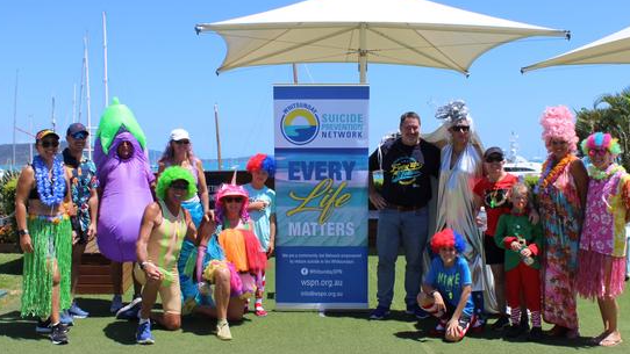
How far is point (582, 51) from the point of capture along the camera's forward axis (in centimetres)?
845

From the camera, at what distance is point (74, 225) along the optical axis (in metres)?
5.57

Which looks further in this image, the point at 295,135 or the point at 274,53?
the point at 274,53

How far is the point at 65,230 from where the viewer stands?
16.9 feet

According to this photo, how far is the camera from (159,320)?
540cm

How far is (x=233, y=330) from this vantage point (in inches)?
210

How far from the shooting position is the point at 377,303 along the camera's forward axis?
642 cm

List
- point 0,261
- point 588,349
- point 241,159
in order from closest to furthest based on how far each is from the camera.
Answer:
point 588,349 → point 0,261 → point 241,159

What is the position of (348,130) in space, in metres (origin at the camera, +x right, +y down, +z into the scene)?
(0.30, -0.42, 6.00)

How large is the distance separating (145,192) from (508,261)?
3029 millimetres

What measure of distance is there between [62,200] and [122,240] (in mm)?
609

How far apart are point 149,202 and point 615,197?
365 cm

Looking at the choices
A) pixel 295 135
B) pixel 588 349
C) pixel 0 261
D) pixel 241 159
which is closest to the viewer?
pixel 588 349

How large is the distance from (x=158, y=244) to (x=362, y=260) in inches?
76.9

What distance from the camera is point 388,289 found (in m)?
5.82

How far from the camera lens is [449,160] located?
18.5ft

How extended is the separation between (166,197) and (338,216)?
167cm

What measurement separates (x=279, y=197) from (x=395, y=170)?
42.6 inches

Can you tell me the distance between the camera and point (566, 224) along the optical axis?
5.09 meters

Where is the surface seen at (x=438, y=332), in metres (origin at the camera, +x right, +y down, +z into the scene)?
(0.97, 1.22, 5.23)

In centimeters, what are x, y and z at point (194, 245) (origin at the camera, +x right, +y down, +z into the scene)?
(-99, 57, 544)

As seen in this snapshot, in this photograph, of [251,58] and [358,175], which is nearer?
[358,175]

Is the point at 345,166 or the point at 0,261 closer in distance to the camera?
the point at 345,166
